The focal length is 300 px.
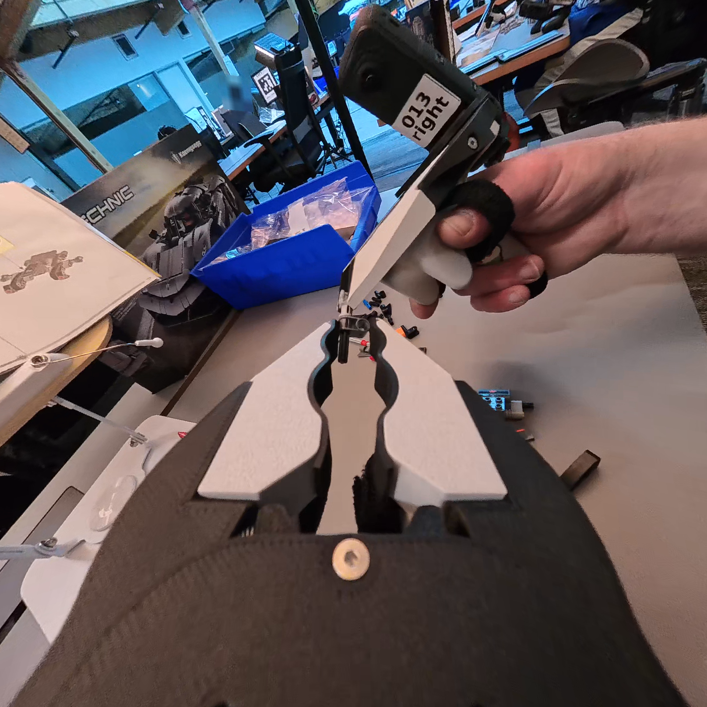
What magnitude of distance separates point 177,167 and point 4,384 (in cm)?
43.3

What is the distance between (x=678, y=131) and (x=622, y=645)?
25.2cm

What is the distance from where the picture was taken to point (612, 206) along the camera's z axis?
0.180 meters

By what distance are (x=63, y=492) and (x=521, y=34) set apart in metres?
2.176

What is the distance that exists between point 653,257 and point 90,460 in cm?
75.0

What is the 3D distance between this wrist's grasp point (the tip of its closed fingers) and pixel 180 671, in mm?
129

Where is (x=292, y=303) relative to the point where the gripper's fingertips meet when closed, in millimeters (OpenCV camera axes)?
(-103, -70, 351)

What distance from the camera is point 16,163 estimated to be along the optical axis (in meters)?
4.472

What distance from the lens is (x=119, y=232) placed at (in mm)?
421

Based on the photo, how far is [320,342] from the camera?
0.114 metres

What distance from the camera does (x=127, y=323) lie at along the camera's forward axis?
42.2 centimetres

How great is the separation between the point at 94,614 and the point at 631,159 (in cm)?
27.8

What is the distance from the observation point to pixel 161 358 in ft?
1.516

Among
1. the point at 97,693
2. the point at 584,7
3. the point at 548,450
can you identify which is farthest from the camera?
the point at 584,7

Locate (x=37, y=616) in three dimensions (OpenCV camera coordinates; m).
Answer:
(-0.324, 0.269, 0.303)

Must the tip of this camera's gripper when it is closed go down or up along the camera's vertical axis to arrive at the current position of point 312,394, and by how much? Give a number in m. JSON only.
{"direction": "down", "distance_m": 0.028}

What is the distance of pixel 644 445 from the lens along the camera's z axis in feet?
0.629

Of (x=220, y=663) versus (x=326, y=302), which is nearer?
(x=220, y=663)

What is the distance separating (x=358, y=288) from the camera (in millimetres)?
143

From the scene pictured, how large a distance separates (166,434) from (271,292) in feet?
0.877

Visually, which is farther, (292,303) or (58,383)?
(292,303)

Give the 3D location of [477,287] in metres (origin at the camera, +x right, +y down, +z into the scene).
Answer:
(0.084, -0.045, 0.202)

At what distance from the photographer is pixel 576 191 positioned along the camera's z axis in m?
0.166

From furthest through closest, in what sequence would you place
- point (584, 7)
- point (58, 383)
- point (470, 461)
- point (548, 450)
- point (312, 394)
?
point (584, 7) → point (58, 383) → point (548, 450) → point (312, 394) → point (470, 461)

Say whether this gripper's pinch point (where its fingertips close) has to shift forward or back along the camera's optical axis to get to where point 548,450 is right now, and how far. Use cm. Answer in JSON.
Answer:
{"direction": "forward", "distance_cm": 6.1}

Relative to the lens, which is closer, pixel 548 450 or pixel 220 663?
pixel 220 663

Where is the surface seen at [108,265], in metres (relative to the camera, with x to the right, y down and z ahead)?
(-0.266, -0.095, 0.322)
